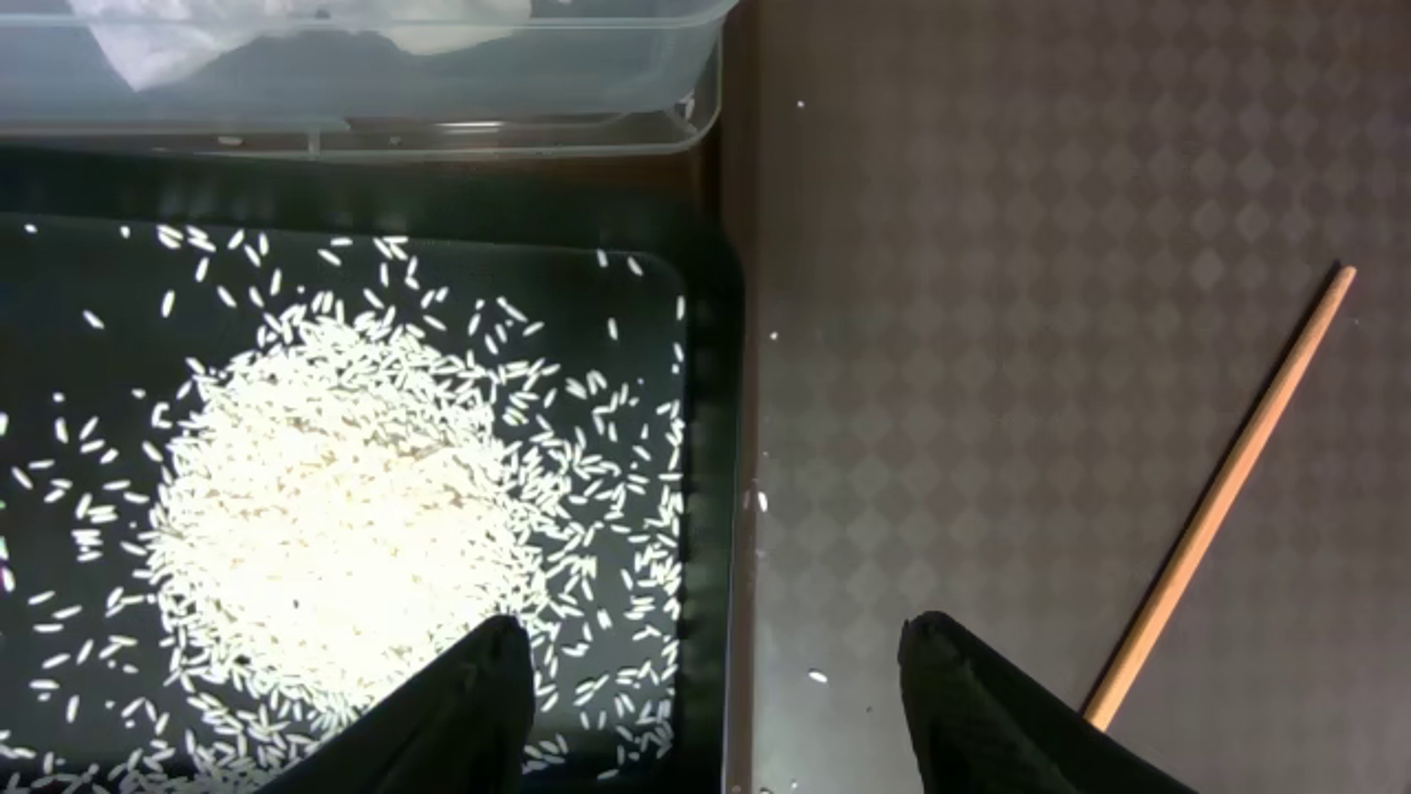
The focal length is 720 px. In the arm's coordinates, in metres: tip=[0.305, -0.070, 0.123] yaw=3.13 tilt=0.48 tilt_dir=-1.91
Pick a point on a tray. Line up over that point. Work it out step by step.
Tray: pixel (532, 228)
Where the gripper would land: (637, 503)
Gap right in the picture ≈ -0.032 m
Gap up in the picture ≈ 0.083 m
Picture right, in the arm's axes = (cos(yaw), sin(yaw)) = (cos(3.13), sin(3.13)) = (-1.000, 0.012)
Picture up, in the arm's axes = (-sin(yaw), cos(yaw)) = (-0.012, -1.000)
Move = gap right × picture right + gap up × picture up = -0.032 × (-1.000, 0.012) + 0.083 × (-0.012, -1.000) = (0.031, -0.083) m
Goal = tip + move = (0.305, -0.070) + (0.031, -0.083) = (0.336, -0.153) m
Distance to move = √(0.031² + (-0.083)²) = 0.089 m
Lined up before moving (within 0.02 m)? 0.089 ≥ 0.02, so no
